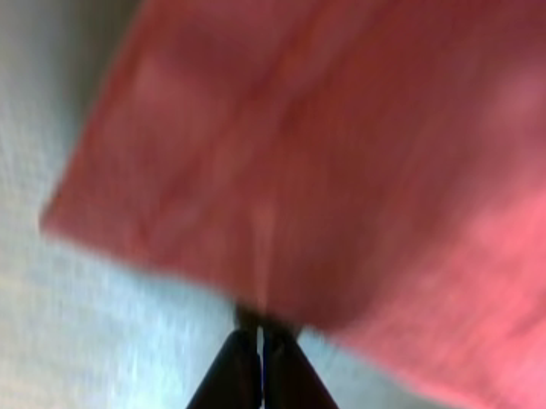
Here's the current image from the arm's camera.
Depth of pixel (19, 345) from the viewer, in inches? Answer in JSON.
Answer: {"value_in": 4.1}
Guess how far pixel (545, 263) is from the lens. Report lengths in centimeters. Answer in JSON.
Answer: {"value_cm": 8.4}
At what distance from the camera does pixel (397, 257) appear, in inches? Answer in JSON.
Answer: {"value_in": 3.3}
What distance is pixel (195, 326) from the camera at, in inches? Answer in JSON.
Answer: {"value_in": 3.9}
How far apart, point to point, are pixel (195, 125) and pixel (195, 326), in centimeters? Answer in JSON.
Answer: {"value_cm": 4.7}
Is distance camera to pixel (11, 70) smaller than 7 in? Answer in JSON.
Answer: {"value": true}
